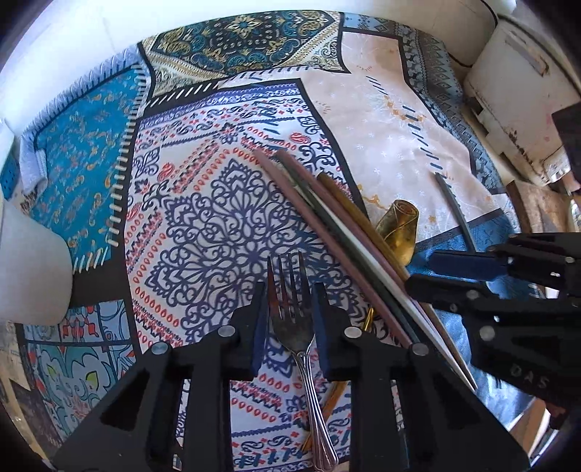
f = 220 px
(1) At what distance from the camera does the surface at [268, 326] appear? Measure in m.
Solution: 0.122 m
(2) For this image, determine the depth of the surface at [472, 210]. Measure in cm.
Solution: 16.5 cm
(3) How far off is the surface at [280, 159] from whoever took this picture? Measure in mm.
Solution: 157 mm
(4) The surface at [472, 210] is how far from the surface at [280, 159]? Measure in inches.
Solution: 7.4 in
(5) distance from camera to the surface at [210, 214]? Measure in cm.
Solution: 14.2 cm
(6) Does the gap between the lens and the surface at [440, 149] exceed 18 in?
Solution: No
